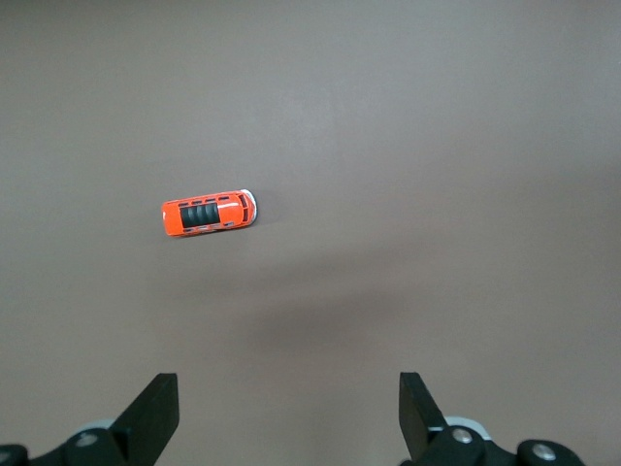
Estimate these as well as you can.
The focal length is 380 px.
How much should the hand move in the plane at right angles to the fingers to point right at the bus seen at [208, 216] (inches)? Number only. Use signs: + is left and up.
+5, +2
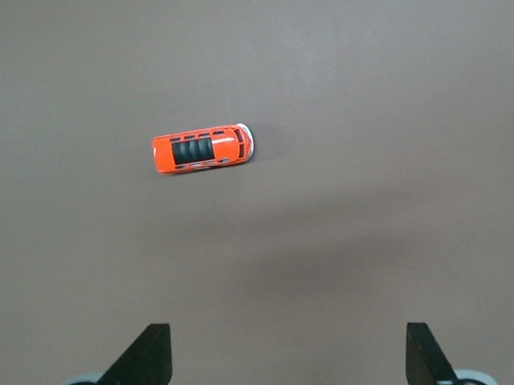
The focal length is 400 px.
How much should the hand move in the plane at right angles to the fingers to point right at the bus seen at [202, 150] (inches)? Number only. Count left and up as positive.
+5, +3
